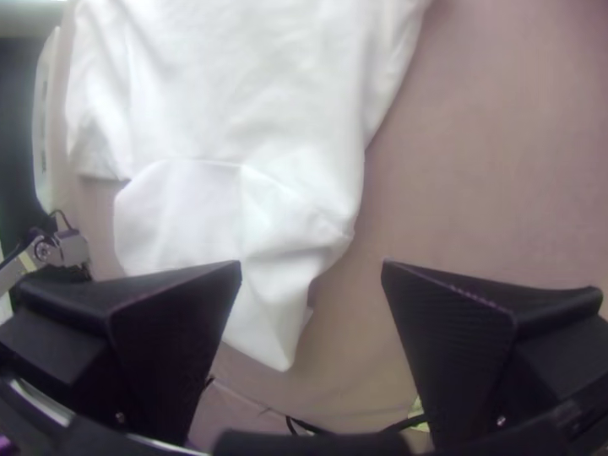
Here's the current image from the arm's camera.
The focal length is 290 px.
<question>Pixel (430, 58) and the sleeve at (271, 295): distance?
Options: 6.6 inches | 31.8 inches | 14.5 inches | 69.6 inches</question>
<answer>6.6 inches</answer>
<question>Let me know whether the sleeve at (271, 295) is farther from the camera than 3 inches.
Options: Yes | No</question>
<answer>Yes</answer>
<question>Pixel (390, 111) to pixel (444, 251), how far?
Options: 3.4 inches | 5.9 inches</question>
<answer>3.4 inches</answer>
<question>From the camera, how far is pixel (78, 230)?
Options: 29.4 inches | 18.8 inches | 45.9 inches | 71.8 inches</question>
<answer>18.8 inches</answer>
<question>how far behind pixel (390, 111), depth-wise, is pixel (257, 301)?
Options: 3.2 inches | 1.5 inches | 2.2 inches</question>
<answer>1.5 inches</answer>
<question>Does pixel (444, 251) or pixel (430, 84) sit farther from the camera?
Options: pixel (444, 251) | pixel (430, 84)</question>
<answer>pixel (444, 251)</answer>
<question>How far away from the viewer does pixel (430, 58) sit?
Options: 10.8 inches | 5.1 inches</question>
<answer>5.1 inches</answer>
